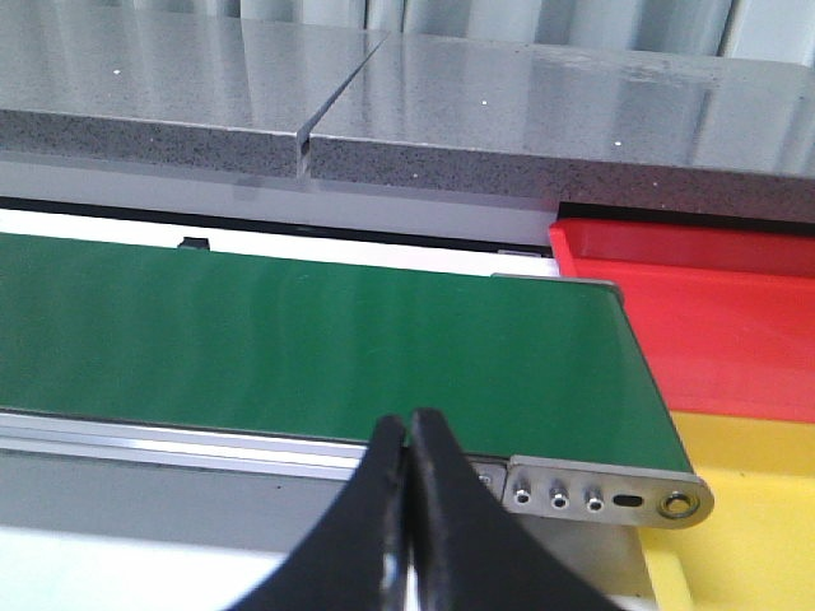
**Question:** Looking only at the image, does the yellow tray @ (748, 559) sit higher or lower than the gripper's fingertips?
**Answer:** Lower.

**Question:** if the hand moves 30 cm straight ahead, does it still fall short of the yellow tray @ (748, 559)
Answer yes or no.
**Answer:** No.

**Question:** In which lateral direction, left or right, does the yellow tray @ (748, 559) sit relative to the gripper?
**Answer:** Right.

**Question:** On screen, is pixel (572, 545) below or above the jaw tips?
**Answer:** Below.

